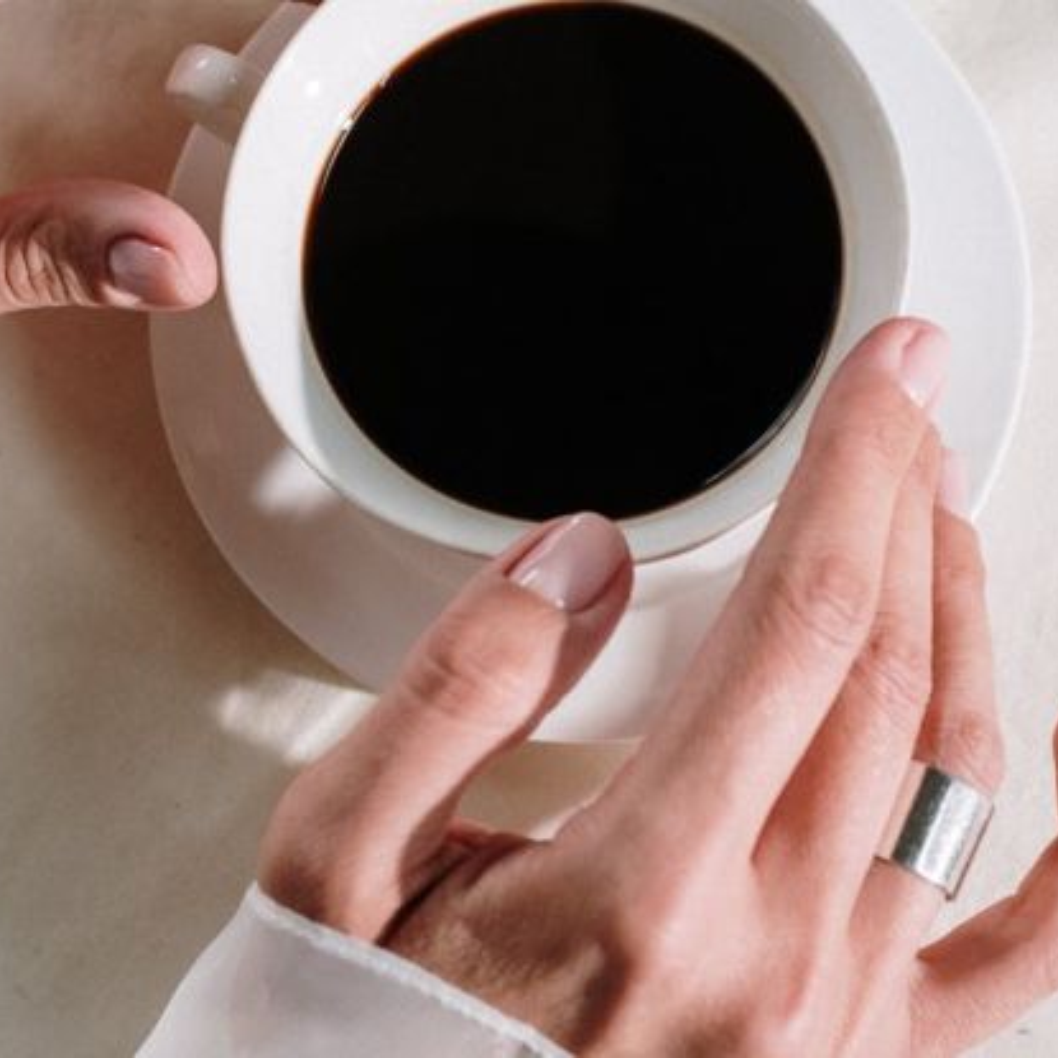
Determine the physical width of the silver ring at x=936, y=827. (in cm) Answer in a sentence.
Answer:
A grasp on the silver ring at x=936, y=827 requires a jaw opening of about 1.7 cm.
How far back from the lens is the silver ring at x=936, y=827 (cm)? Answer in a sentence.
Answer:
The distance between the lens and the silver ring at x=936, y=827 is 42.1 cm.
